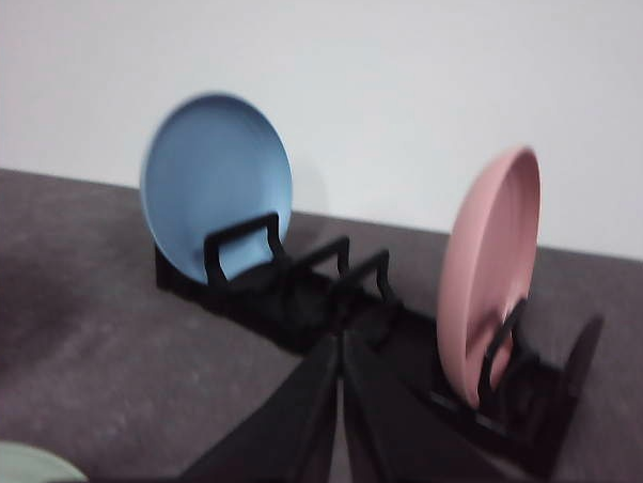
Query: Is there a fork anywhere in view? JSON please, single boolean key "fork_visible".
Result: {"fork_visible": false}
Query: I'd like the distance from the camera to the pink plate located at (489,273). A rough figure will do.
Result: Roughly 0.41 m.
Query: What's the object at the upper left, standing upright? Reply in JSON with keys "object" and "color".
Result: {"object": "plate", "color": "blue"}
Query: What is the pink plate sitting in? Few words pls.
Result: a black dish rack
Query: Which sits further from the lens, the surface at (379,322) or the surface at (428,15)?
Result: The surface at (428,15), it's more distant.
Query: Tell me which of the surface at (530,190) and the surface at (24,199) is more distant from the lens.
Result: The surface at (24,199) lies farther out.
